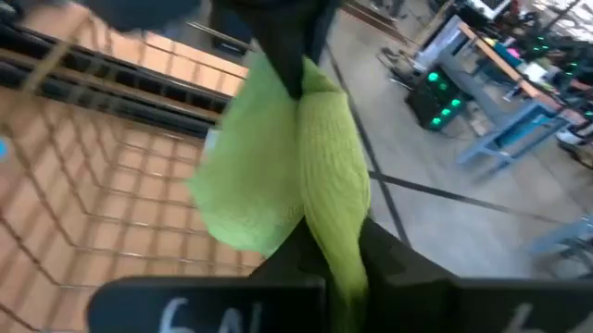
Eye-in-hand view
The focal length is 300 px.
Prompt: Need the closer of the spot at (x=66, y=151) and the spot at (x=576, y=25) to the camera.
Response: The spot at (x=66, y=151)

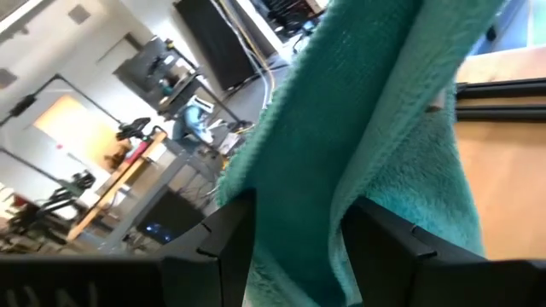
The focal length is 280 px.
Prompt: Need the closer of the spot at (x=114, y=34) and the spot at (x=67, y=130) to the camera.
Response: The spot at (x=67, y=130)

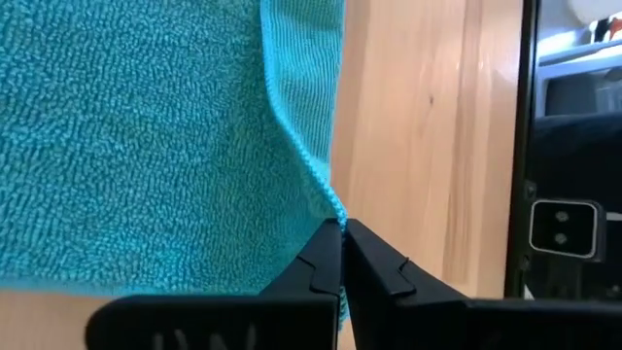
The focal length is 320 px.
Prompt: Need the closer of the spot at (x=362, y=52) and the spot at (x=58, y=94) to the camera.
Response: The spot at (x=58, y=94)

